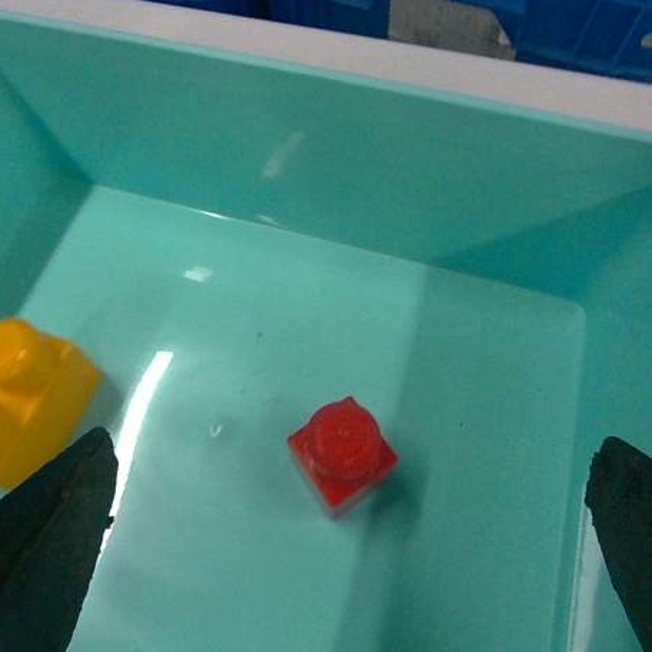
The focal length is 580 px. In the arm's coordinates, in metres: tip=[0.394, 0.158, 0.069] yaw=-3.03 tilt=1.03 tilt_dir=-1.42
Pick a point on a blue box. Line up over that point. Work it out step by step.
Blue box: at (601, 19)
Where the gripper would land: (341, 554)
Gap right in the picture: about 0.174 m
Gap up in the picture: about 0.324 m
Picture right, in the arm's axes = (cos(yaw), sin(yaw)) = (cos(-3.03), sin(-3.03)) = (-0.994, -0.111)
Picture up, in the arm's axes = (-sin(yaw), cos(yaw)) = (0.111, -0.994)
Move = gap right * picture right + gap up * picture up = 0.174 * (-0.994, -0.111) + 0.324 * (0.111, -0.994) = (-0.137, -0.341) m
Goal = tip + move = (0.394, 0.158) + (-0.137, -0.341) = (0.257, -0.183) m
Length of the move = sqrt((-0.137)^2 + (-0.341)^2) = 0.367 m
Lined up to begin with (within 0.02 m)? 0.367 >= 0.02, so no
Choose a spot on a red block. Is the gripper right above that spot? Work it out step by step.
Red block: at (341, 451)
Where the gripper would land: (341, 554)
Gap right in the picture: about 0.001 m
Gap up in the picture: about 0.026 m
Picture right, in the arm's axes = (cos(yaw), sin(yaw)) = (cos(-3.03), sin(-3.03)) = (-0.994, -0.111)
Picture up, in the arm's axes = (-sin(yaw), cos(yaw)) = (0.111, -0.994)
Move = gap right * picture right + gap up * picture up = 0.001 * (-0.994, -0.111) + 0.026 * (0.111, -0.994) = (0.002, -0.026) m
Goal = tip + move = (0.394, 0.158) + (0.002, -0.026) = (0.396, 0.132) m
Length of the move = sqrt(0.002^2 + (-0.026)^2) = 0.026 m
Lined up (within 0.02 m)? 0.026 >= 0.02, so no
